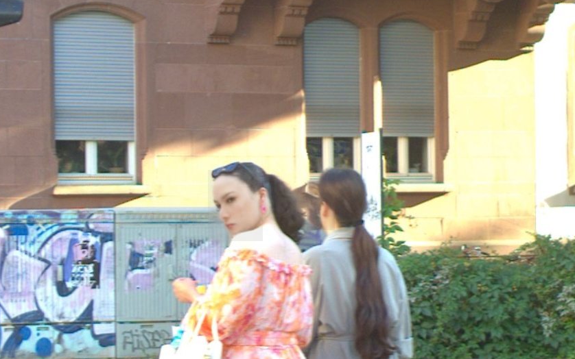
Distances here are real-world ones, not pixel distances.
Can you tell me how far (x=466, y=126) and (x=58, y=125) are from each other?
599 cm

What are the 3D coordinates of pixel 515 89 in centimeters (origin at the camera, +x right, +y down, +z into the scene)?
(313, -123, 3246)

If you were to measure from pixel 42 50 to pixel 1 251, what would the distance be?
5.34 m

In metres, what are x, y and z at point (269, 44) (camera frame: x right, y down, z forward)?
(-0.24, -1.75, 30.79)

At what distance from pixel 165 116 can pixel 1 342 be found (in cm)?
628

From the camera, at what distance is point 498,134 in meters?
32.4

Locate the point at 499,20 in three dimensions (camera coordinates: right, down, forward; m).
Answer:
(2.87, -2.13, 31.95)

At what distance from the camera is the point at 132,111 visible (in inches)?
1188

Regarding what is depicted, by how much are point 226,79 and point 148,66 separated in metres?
1.04

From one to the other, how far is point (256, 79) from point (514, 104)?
394 cm

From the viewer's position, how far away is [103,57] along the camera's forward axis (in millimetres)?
29962

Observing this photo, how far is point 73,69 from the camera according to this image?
2976 centimetres

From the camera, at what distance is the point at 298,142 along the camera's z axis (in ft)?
102

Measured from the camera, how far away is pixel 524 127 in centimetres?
3256

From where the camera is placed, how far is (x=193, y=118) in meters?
30.3

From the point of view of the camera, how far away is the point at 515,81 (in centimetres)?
3247

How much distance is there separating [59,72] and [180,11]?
1852 mm

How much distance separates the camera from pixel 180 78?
3026cm
